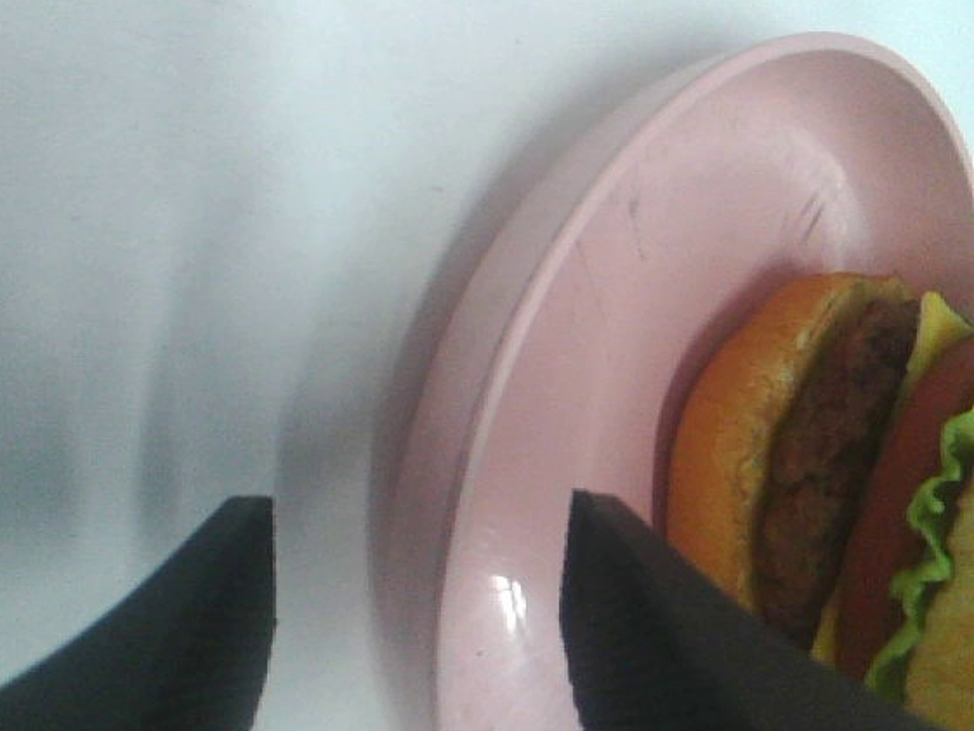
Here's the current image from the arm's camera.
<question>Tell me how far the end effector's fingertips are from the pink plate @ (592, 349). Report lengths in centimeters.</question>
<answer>8.4 centimeters</answer>
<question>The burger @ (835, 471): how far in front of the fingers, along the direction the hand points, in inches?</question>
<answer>2.1 inches</answer>
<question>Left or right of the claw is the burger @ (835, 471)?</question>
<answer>right</answer>
